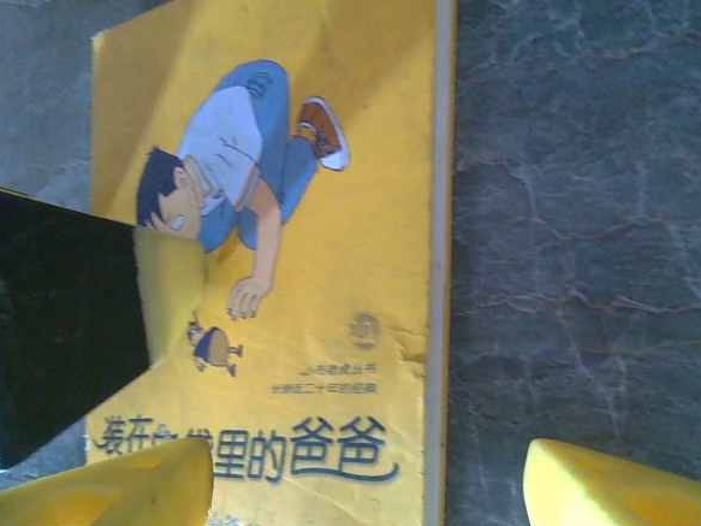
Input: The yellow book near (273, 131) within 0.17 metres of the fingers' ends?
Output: Yes.
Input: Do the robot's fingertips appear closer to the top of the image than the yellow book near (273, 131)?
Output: No.
